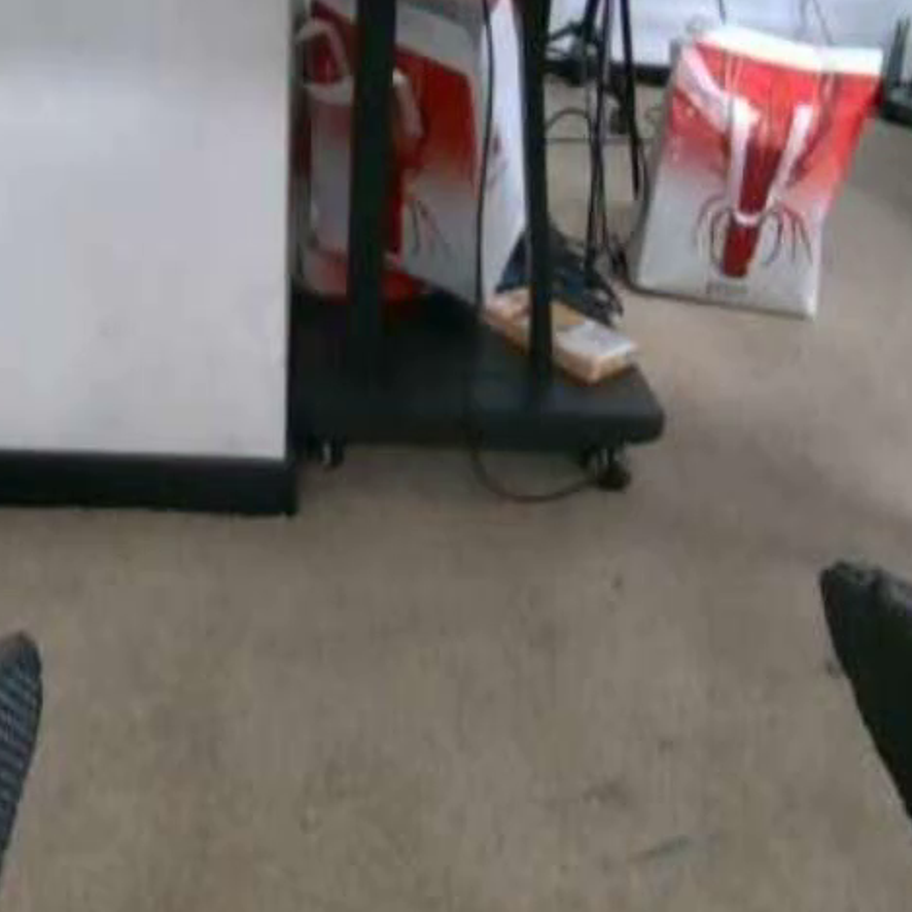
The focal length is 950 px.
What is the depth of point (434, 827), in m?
0.694
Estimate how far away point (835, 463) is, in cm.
114.5
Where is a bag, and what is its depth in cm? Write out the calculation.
Location: (765, 113)
Opposite edges: (655, 147), (839, 186)
Span in pixels = √((839 - 655)² + (186 - 147)²) = 188 px
Real span ≈ 27.1 cm
Depth = focal length · real span / span in pixels = 950 · 27.1 / 188 = 136.9 cm
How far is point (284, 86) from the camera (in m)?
0.818
